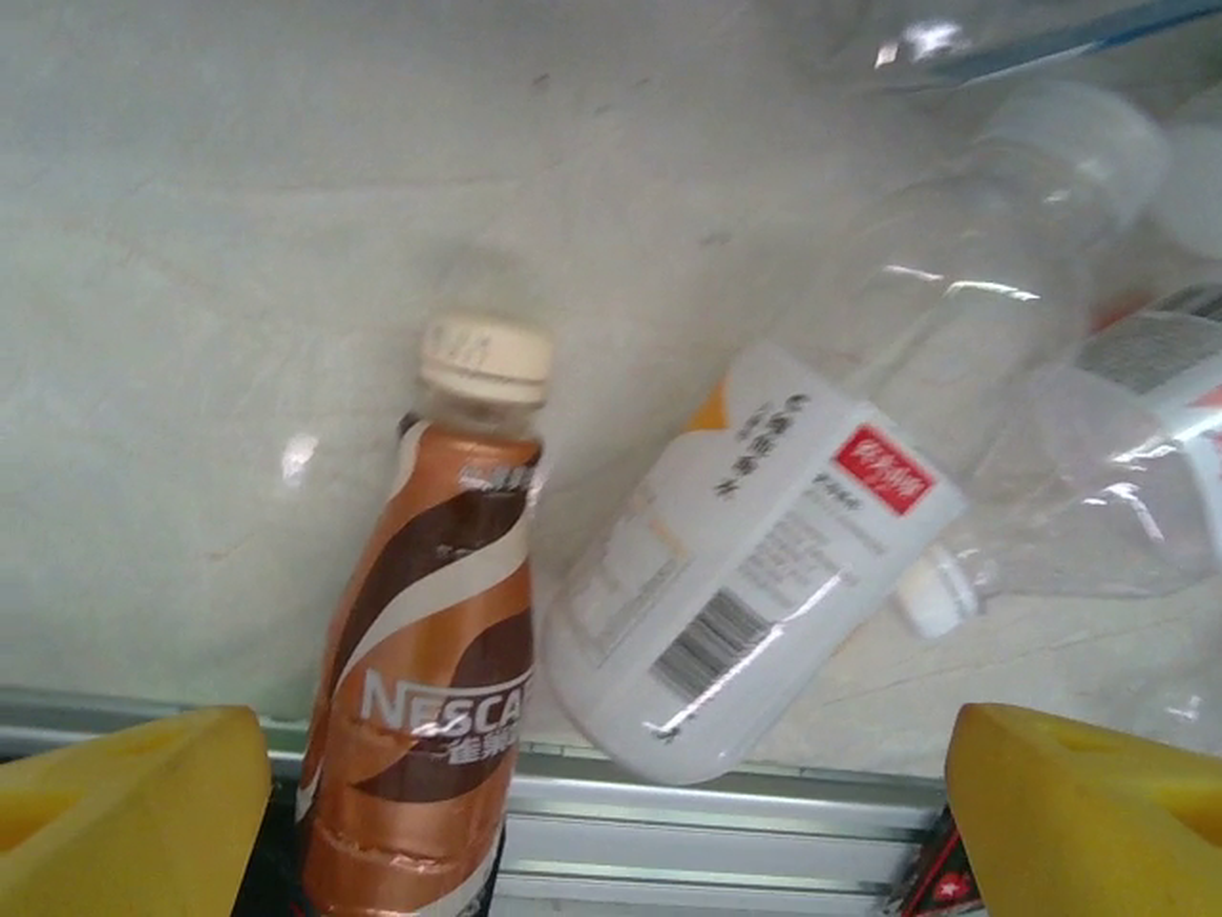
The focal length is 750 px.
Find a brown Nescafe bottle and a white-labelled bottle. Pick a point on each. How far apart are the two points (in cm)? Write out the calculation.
Brown Nescafe bottle: pixel (430, 690), depth ≈ 17.9 cm
White-labelled bottle: pixel (764, 554), depth ≈ 16.6 cm
Difference in the image plane ≈ 8.4 cm
Depth difference = 17.9 - 16.6 = 1.3 cm
Total distance = √(difference in the image plane² + depth difference²) = √(8.4² + 1.3²) = 8.5 cm
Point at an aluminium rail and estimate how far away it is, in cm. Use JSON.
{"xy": [726, 824], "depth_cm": 27.8}
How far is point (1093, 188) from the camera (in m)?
0.207
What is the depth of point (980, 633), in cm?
26.1
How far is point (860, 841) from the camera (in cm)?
29.0
